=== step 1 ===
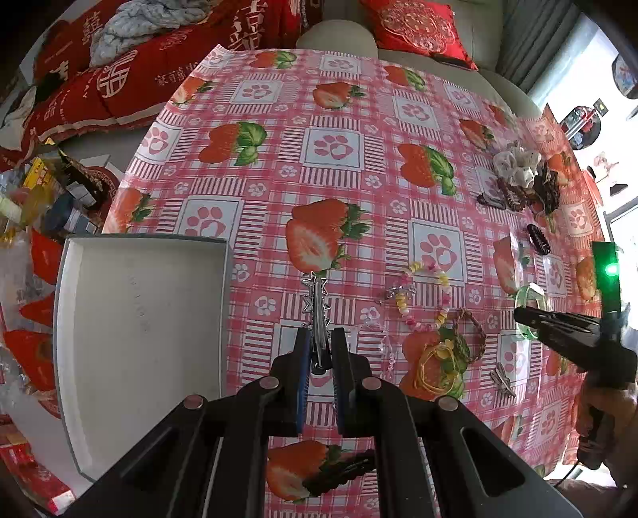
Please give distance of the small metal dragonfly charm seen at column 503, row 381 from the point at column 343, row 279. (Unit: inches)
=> 9.4 in
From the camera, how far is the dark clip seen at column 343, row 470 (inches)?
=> 7.3 in
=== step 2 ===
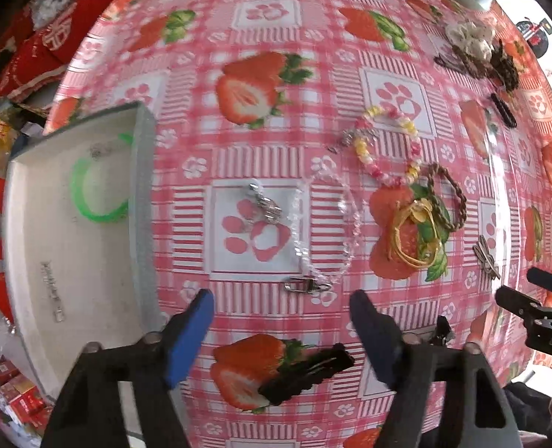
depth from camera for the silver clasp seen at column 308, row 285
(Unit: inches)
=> 6.3 in
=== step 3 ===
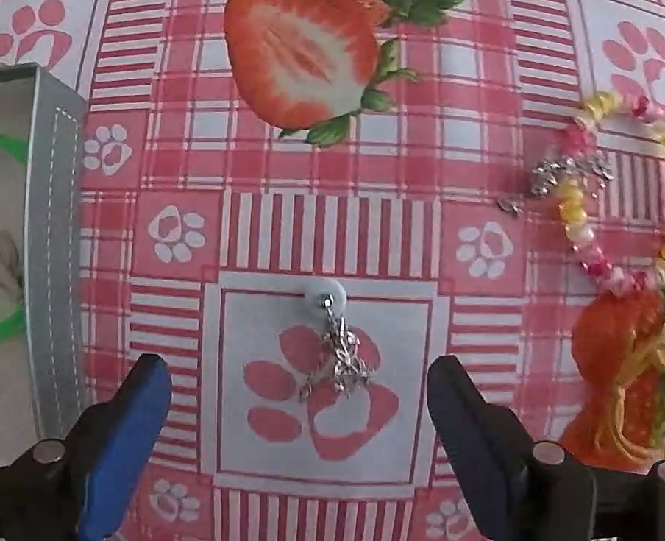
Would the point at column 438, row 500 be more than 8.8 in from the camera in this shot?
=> Nope
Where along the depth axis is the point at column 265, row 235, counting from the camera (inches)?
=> 5.5 in
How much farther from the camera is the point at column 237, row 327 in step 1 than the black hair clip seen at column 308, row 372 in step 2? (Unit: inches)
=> 2.5 in
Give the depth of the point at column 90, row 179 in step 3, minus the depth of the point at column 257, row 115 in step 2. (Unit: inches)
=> -1.1 in
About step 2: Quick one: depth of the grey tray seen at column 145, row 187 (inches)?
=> 5.9 in
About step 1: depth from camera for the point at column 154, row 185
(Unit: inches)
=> 9.8 in
